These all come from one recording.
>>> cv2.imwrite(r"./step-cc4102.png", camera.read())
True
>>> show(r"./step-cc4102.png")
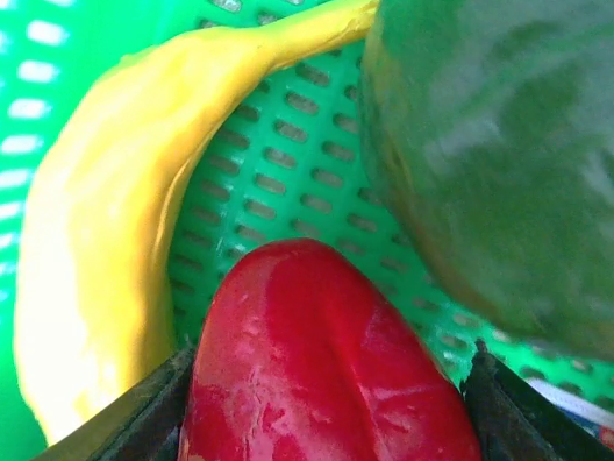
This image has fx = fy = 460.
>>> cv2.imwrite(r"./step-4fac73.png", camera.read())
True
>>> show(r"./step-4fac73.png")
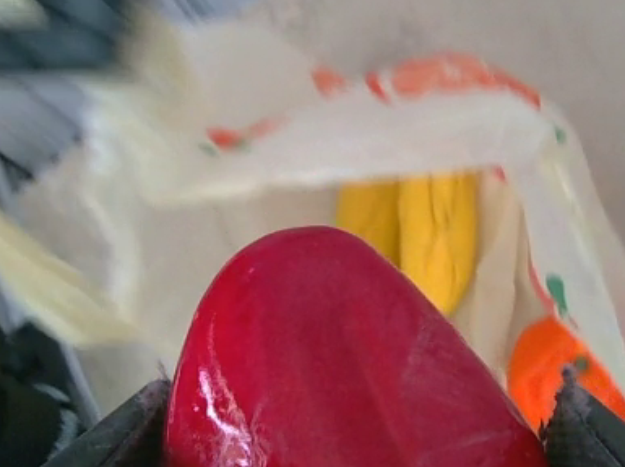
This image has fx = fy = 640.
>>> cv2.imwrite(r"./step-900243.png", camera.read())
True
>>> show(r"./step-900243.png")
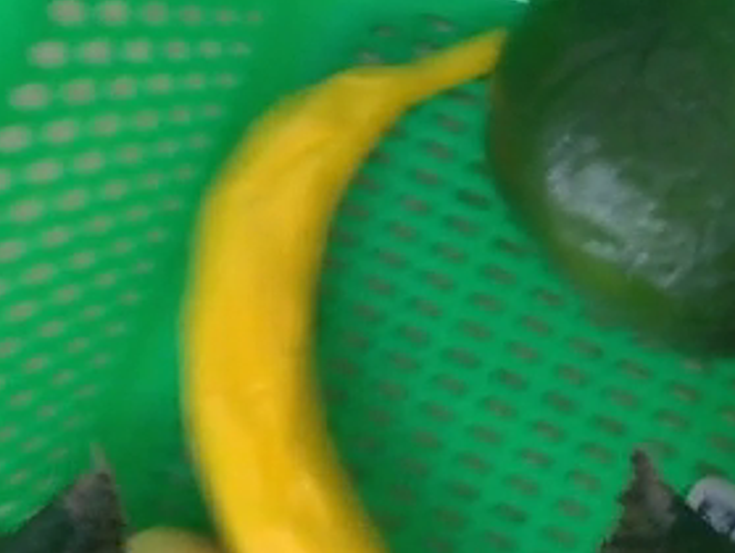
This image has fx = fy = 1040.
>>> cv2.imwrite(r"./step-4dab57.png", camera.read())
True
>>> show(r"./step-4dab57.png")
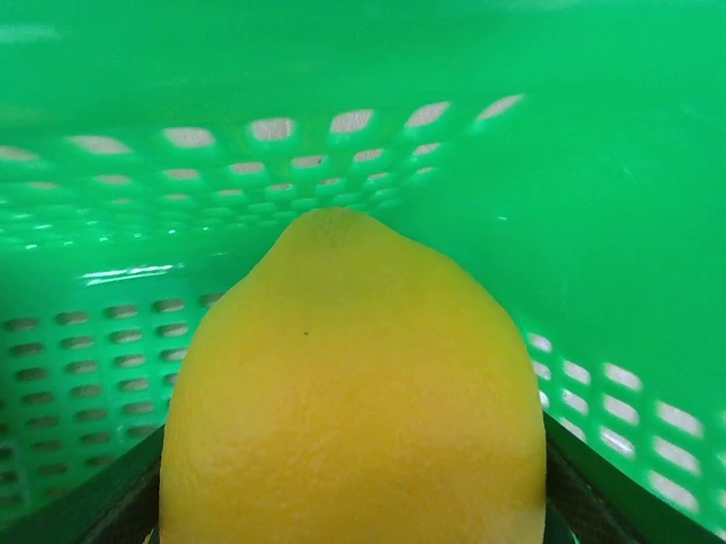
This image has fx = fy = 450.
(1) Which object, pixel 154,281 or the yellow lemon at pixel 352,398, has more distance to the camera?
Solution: pixel 154,281
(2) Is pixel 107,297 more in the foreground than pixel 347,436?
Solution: nope
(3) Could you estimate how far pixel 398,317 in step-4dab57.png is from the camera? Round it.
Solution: 3 in
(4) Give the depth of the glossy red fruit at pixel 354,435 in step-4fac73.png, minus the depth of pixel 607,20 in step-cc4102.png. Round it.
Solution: 1 in
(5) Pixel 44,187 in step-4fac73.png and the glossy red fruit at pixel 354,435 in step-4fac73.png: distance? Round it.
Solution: 23 in
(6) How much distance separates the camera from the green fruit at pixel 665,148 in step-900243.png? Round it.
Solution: 7 in
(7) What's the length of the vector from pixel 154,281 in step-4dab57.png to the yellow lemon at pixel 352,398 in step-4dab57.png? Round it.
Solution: 3 in
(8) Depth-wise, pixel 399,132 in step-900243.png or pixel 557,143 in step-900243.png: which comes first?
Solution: pixel 557,143 in step-900243.png
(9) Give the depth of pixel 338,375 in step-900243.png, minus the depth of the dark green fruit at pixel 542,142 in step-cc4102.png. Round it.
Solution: 7 in
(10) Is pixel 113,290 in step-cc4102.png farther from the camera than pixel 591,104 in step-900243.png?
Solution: nope
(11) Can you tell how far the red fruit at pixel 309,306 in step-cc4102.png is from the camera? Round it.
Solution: 3 in
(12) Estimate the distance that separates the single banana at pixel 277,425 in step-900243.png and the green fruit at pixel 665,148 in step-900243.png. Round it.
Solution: 3 in
